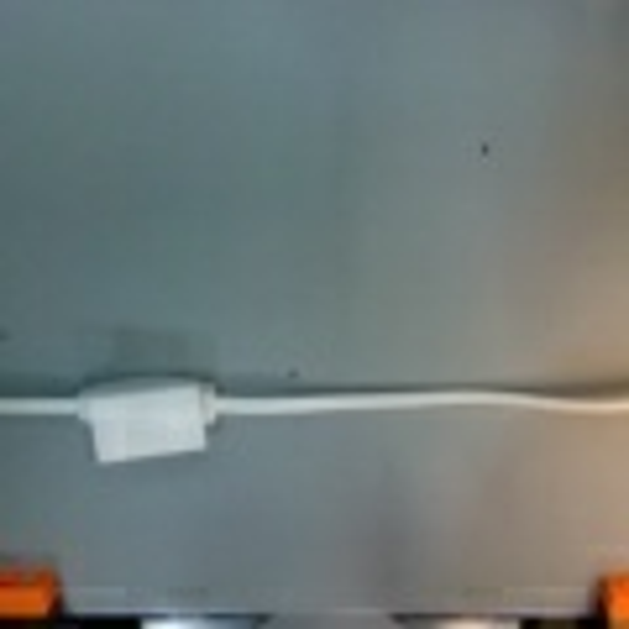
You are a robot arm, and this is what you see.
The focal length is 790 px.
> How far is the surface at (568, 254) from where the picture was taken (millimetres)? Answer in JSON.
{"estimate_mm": 325}
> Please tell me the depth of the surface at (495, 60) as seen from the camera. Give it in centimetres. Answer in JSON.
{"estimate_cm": 29.7}
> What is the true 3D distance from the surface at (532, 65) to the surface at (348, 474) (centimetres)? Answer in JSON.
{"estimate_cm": 19.0}
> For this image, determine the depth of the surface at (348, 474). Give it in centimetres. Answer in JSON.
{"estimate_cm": 36.5}
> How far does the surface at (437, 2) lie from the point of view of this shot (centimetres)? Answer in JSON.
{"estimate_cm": 29.0}
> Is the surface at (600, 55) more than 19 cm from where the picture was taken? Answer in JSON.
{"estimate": true}
